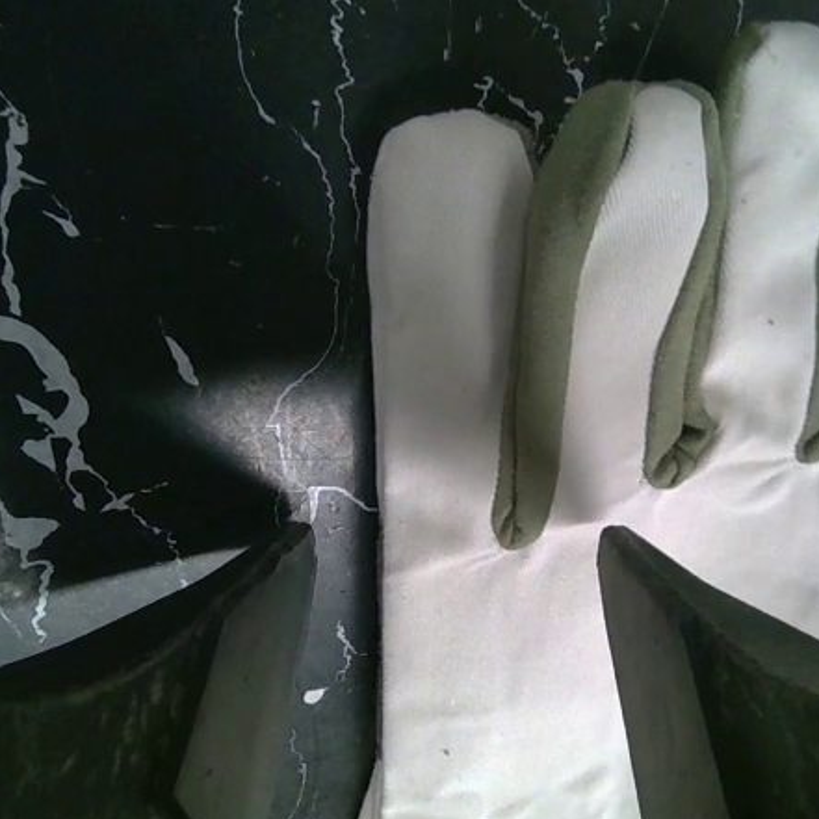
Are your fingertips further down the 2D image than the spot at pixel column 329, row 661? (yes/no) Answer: No.
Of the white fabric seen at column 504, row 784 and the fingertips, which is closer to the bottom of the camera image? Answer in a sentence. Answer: The white fabric seen at column 504, row 784 is nearer the bottom of the camera image than the fingertips.
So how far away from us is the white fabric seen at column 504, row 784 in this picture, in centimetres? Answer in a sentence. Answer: The camera's distance to the white fabric seen at column 504, row 784 comes out to 20.3 cm.
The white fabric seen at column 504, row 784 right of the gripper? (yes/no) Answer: Yes
